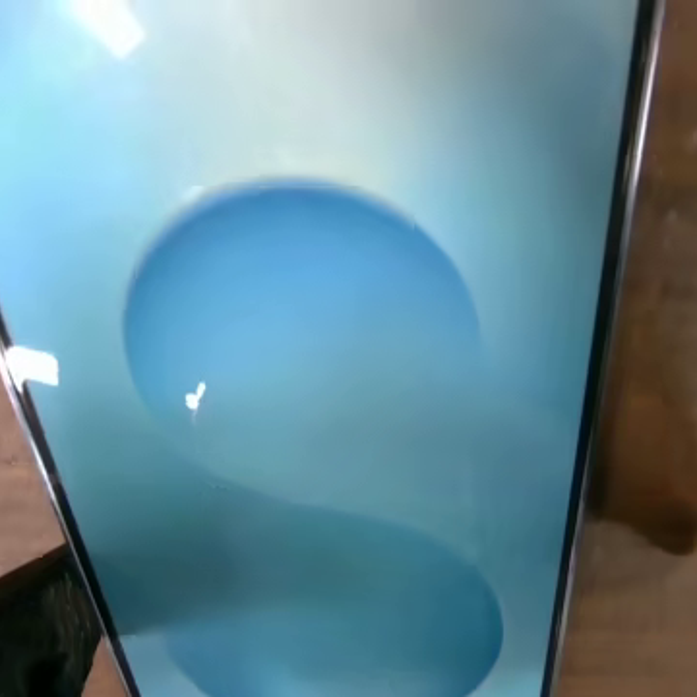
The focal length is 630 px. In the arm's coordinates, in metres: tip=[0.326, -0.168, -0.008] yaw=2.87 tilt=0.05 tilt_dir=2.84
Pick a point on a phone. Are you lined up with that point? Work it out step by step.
Phone: pixel (287, 194)
Where the gripper would land: (409, 572)
Gap right in the image: about -0.013 m
Gap up in the image: about 0.059 m
Image right, in the arm's axes = (cos(yaw), sin(yaw)) = (cos(2.87), sin(2.87)) = (-0.963, 0.268)
Image up, in the arm's axes = (-sin(yaw), cos(yaw)) = (-0.268, -0.963)
Move = gap right * image right + gap up * image up = -0.013 * (-0.963, 0.268) + 0.059 * (-0.268, -0.963) = (-0.003, -0.060) m
Goal = tip + move = (0.326, -0.168) + (-0.003, -0.060) = (0.323, -0.228) m
Length of the move = sqrt((-0.003)^2 + (-0.060)^2) = 0.060 m
Lined up (within 0.02 m)? 0.060 >= 0.02, so no
